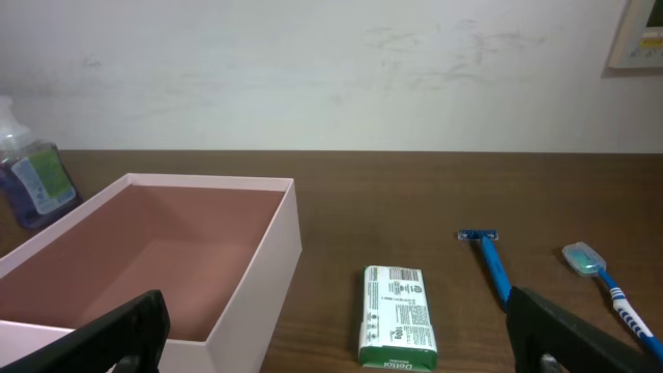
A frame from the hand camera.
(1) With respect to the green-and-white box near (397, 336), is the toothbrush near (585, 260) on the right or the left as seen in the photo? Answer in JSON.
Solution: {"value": "right"}
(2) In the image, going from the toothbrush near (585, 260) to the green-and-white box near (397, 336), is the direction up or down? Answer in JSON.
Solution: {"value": "down"}
